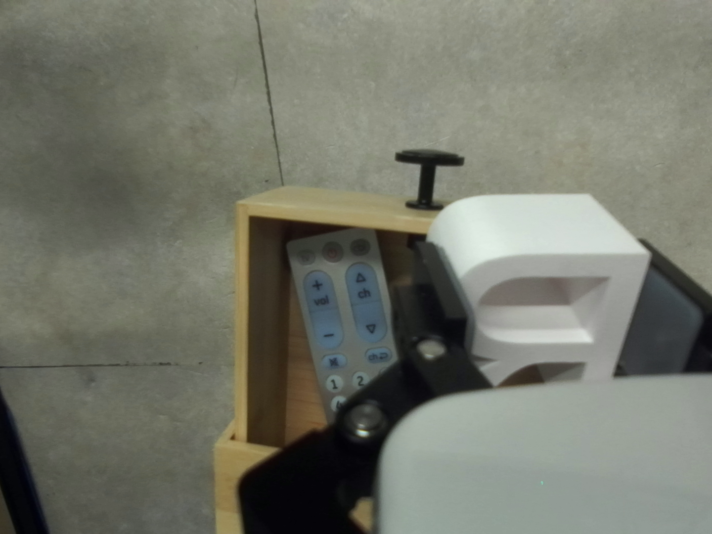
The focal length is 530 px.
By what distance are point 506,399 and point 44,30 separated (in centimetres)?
43.9

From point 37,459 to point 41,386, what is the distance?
8.8 cm

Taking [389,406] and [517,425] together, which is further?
[389,406]

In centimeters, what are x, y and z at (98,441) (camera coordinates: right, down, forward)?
(-24.5, 16.6, 49.7)

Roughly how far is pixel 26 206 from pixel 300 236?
291mm

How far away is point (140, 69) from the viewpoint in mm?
377

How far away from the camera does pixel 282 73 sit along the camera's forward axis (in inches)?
14.05

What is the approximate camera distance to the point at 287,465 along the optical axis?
0.097 metres

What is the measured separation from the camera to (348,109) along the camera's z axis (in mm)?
355

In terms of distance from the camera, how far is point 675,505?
6.6 centimetres

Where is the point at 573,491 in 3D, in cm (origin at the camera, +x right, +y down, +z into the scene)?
(2.7, 2.8, 6.8)

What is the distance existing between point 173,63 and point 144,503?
40.3 cm

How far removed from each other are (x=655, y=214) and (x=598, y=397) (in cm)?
29.7

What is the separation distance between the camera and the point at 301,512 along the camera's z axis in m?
0.089

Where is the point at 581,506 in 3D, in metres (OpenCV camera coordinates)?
(0.028, 0.029, 0.066)

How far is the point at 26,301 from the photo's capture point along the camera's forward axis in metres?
0.465

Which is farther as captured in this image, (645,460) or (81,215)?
(81,215)

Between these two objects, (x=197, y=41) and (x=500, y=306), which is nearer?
(x=500, y=306)

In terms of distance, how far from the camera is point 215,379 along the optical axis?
444 mm

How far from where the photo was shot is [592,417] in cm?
7.8

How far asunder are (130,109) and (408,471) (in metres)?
0.388

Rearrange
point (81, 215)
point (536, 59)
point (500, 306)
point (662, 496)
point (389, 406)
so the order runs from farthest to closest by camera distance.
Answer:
point (81, 215), point (536, 59), point (500, 306), point (389, 406), point (662, 496)

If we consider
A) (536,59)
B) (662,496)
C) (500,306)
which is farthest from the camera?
(536,59)
